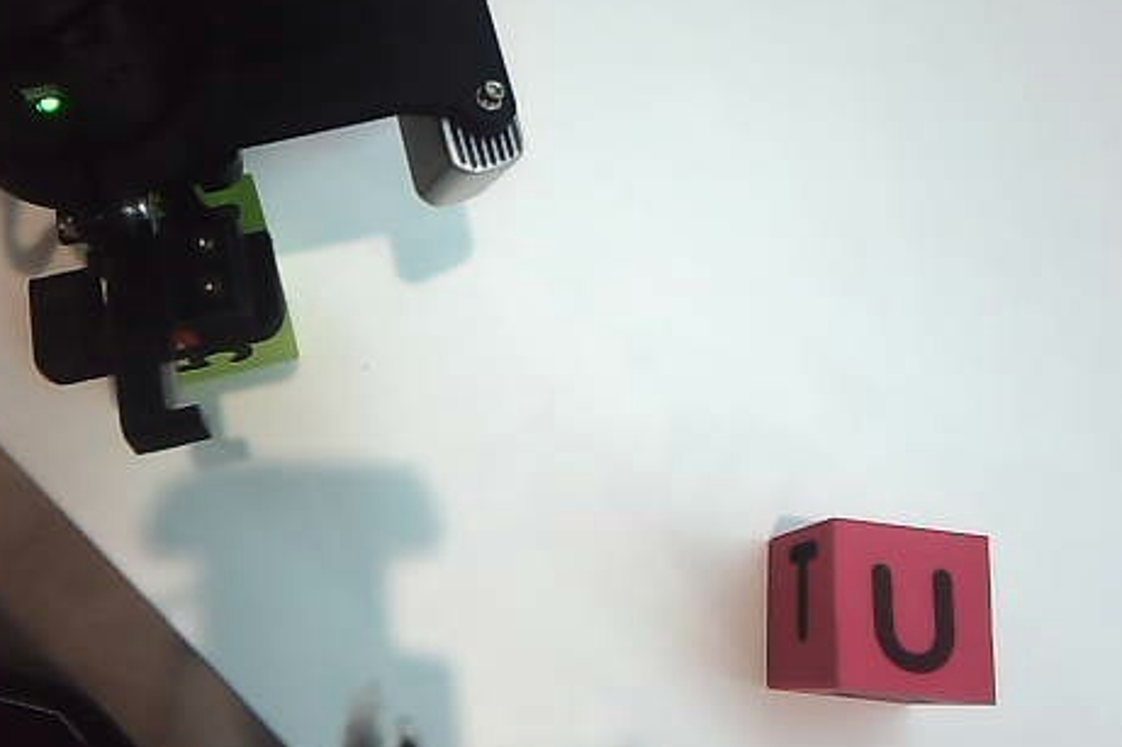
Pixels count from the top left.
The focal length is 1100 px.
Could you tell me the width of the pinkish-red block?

Just about 3 in.

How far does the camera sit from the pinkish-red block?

Around 13 in.

